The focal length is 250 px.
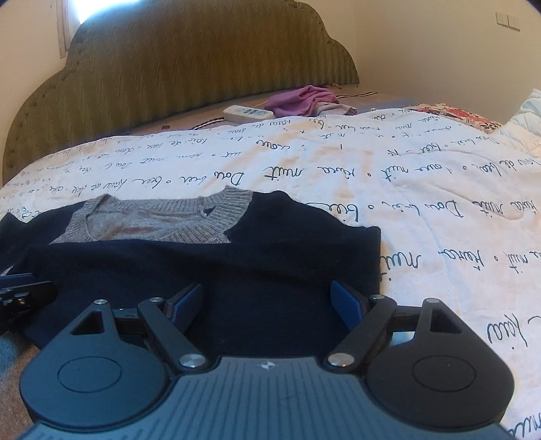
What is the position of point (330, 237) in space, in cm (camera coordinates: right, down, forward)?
(3.9, 0.7, 15.5)

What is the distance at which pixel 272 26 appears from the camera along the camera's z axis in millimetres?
999

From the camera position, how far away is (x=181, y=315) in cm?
9.8

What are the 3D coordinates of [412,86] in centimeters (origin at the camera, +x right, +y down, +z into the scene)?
(98.5, -95.5, 130.6)

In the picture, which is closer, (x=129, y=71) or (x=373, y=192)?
(x=373, y=192)

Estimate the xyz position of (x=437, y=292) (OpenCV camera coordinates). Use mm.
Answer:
(105, 41, 126)

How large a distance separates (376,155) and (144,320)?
0.291 meters

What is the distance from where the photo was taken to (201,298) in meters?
0.123

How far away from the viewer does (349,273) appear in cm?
13.3

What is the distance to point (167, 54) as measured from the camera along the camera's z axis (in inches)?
31.22

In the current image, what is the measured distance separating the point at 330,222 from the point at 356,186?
0.239 feet

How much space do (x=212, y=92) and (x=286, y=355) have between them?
3.758 ft

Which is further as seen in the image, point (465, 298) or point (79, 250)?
point (79, 250)

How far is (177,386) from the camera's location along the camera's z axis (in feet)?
0.150

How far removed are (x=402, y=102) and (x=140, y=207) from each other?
1206 millimetres

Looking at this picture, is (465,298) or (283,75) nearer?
(465,298)

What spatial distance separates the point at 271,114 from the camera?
25.13 inches

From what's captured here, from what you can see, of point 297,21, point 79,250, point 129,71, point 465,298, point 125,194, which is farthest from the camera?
point 297,21

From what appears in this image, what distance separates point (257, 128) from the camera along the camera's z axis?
388 mm

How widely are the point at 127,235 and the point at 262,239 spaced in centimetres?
12.3

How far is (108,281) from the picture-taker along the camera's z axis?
0.138m

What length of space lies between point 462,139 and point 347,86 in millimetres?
1504

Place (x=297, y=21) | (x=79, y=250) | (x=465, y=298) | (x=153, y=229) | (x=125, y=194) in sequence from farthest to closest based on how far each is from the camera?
(x=297, y=21)
(x=125, y=194)
(x=153, y=229)
(x=79, y=250)
(x=465, y=298)
